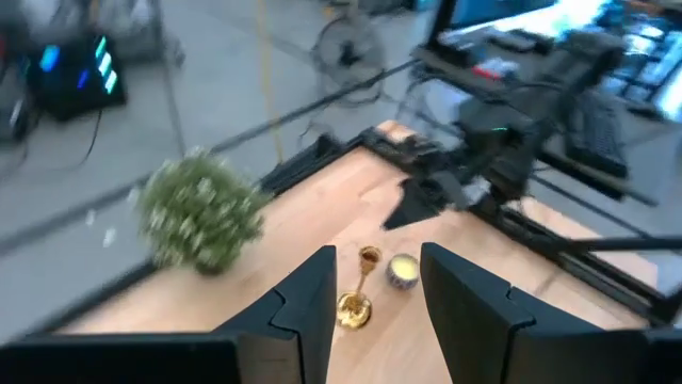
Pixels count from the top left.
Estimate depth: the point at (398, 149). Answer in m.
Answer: Roughly 0.912 m from the viewpoint.
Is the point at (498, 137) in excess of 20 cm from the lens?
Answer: Yes.
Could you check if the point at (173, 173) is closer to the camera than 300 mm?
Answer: No.
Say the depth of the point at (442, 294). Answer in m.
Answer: 0.087 m or so.
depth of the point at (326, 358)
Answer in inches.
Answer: It's 3.4 in away.
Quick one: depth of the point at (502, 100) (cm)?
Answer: I'd estimate 44.6 cm.
